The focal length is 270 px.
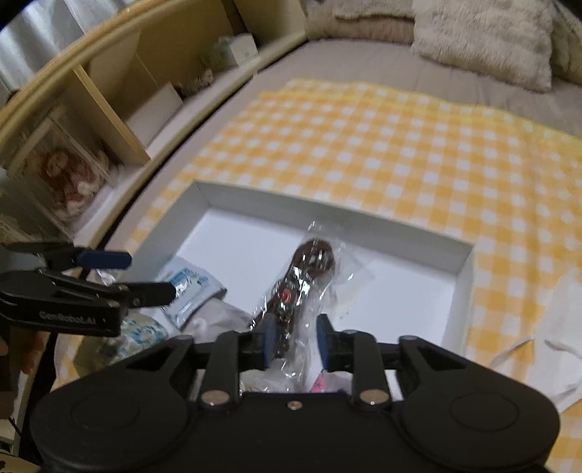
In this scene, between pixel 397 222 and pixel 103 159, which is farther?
pixel 103 159

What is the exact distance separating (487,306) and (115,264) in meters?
0.346

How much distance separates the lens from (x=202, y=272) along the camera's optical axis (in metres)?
0.273

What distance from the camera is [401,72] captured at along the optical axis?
451mm

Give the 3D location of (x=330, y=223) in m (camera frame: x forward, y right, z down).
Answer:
(0.256, 0.032, -0.027)

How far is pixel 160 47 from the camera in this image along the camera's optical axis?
51.6cm

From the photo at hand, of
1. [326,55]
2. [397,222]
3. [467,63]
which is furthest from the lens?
[326,55]

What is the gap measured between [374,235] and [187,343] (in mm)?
196

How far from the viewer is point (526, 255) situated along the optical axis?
0.204 meters

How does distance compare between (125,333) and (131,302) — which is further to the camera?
(125,333)

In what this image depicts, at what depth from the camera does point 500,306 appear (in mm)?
192

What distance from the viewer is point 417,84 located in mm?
416

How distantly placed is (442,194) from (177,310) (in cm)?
31.1

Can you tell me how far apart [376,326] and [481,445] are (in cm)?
19.0

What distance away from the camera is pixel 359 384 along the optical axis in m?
0.060

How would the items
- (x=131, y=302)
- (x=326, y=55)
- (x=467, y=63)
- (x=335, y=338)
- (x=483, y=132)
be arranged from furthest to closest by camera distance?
(x=326, y=55) → (x=467, y=63) → (x=483, y=132) → (x=131, y=302) → (x=335, y=338)

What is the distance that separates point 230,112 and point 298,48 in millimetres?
394

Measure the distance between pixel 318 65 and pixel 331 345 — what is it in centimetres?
65.7

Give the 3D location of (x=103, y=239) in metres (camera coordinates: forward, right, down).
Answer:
(0.392, -0.343, -0.023)

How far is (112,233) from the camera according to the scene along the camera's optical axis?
40.3cm

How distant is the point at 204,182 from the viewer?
0.302 meters

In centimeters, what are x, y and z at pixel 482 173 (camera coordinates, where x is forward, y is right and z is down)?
(27.3, 23.5, -9.9)

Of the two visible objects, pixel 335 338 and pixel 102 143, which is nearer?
pixel 335 338
